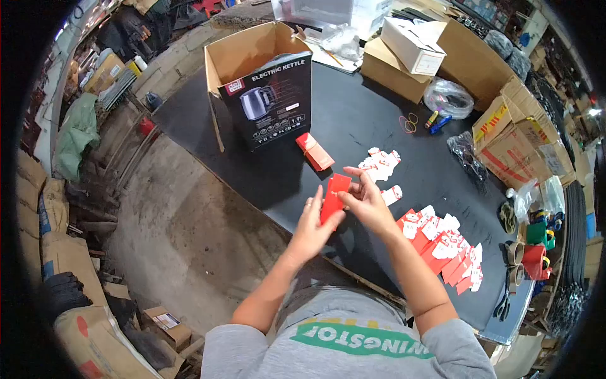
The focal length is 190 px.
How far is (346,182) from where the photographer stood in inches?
14.37

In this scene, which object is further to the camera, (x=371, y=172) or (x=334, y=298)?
(x=371, y=172)

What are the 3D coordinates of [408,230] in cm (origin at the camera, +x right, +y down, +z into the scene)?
(22.2, 10.1, 40.9)

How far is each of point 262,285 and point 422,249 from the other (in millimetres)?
364

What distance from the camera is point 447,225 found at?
400mm

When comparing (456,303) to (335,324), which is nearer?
(335,324)

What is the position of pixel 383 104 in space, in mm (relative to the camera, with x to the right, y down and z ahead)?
(217, -257, 541)

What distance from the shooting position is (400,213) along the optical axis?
0.435m

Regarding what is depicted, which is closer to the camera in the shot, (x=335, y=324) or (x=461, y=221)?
(x=335, y=324)

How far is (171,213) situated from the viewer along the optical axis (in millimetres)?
1182

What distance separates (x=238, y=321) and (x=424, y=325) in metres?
0.360

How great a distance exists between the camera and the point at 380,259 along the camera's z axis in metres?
0.402

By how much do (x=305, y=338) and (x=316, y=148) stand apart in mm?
391

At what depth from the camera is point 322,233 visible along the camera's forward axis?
329 millimetres

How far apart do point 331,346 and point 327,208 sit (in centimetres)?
25.6

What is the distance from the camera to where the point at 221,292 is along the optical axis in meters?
1.007

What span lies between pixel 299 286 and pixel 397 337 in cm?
30.0

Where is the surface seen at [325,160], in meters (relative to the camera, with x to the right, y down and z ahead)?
(0.027, -0.062, 0.449)

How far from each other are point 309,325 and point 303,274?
243mm

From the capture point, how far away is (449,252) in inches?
14.89

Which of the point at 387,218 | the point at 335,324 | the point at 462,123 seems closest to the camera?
the point at 335,324

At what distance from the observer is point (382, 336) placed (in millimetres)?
214

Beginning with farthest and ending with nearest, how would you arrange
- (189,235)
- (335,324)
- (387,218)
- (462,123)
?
1. (189,235)
2. (462,123)
3. (387,218)
4. (335,324)
